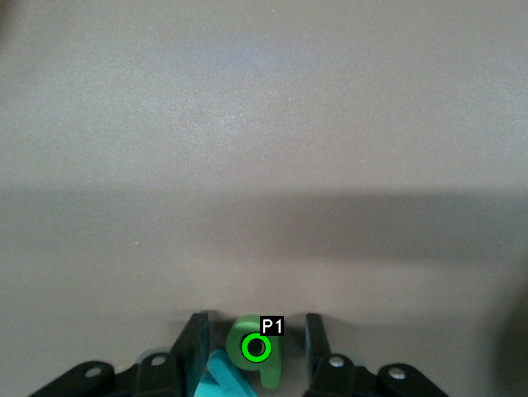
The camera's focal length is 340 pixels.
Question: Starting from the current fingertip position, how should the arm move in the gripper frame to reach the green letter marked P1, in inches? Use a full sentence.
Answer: To land the fingertips on the green letter marked P1, translate the gripper 0.0 in left, 0.1 in down and 0.3 in back.

